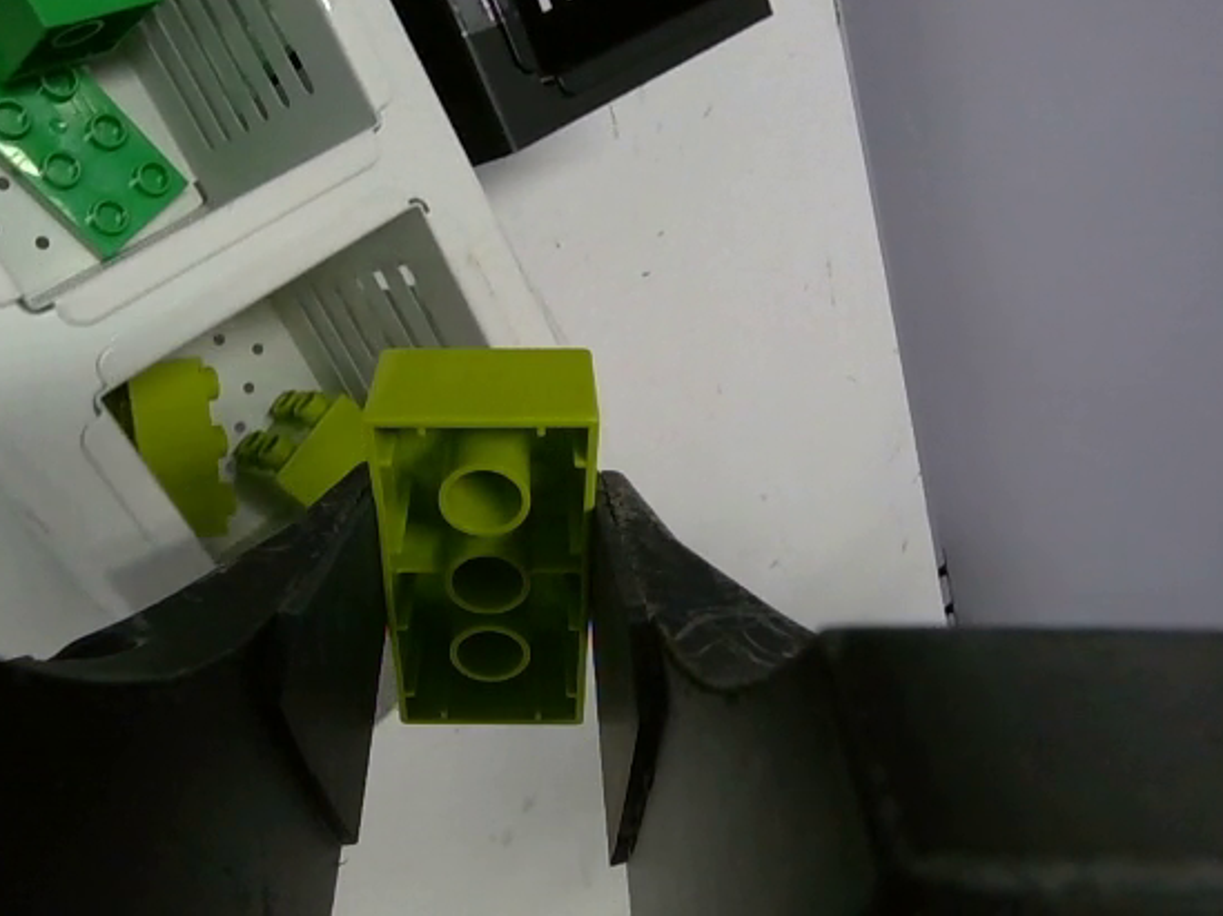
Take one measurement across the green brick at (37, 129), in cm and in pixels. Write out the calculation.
Actual size: about 3.2 cm
Opposite edges: (4, 165), (88, 75)
Size in pixels = sqrt((88 - 4)^2 + (165 - 75)^2) = 123 px
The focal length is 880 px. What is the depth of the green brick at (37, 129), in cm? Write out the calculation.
Depth = focal length * actual size / size in pixels = 880 * 3.2 / 123 = 22.9 cm
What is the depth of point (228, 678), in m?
0.066
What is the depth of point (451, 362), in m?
0.128
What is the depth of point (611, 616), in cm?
10.2
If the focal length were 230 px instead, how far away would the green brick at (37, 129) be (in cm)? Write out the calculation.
Depth = focal length * actual size / size in pixels = 230 * 3.2 / 123 = 6.0 cm
